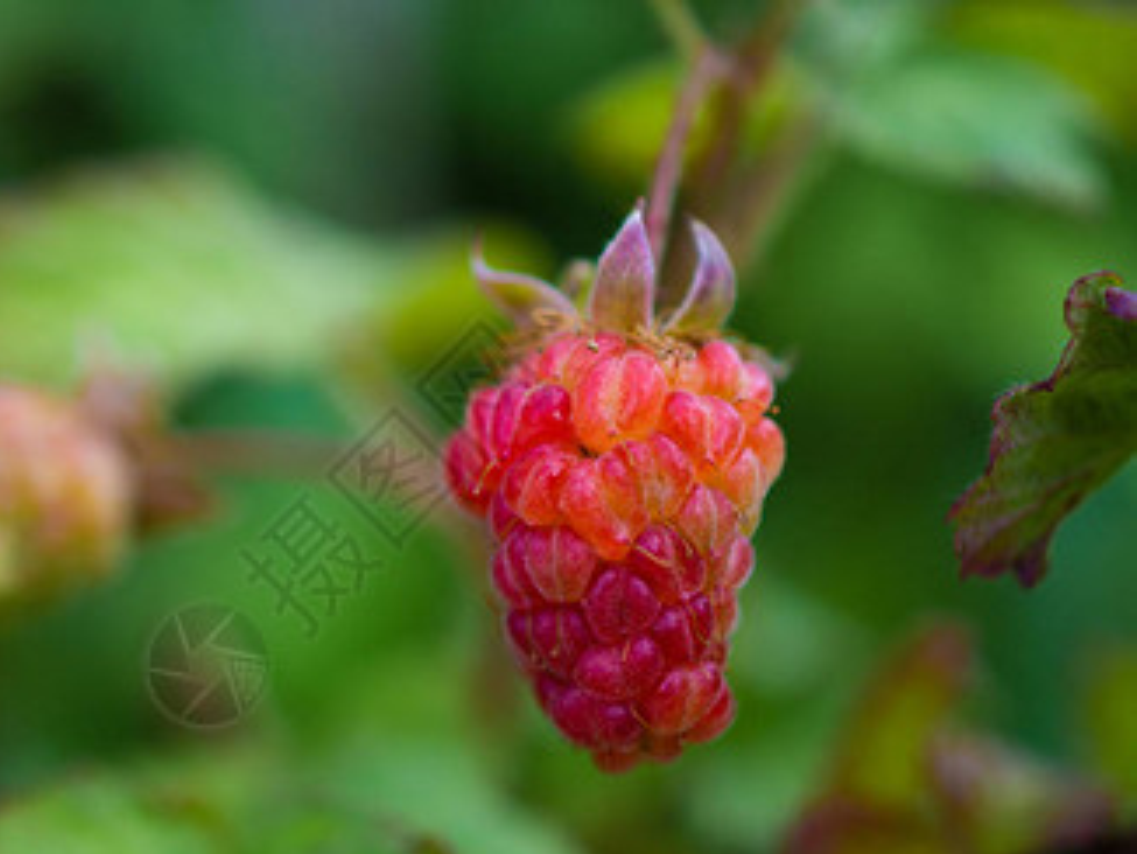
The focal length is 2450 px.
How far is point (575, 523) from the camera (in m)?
0.141
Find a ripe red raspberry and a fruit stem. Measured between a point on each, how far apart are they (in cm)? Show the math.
Ripe red raspberry: at (624, 495), depth: about 14.1 cm
Fruit stem: at (680, 145), depth: about 15.7 cm
Gap in the image plane: about 2.3 cm
Depth gap = 15.7 - 14.1 = 1.6 cm
Total distance = sqrt(gap in the image plane^2 + depth gap^2) = sqrt(2.3^2 + 1.6^2) = 2.8 cm
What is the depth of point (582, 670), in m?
0.142
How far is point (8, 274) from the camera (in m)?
0.220
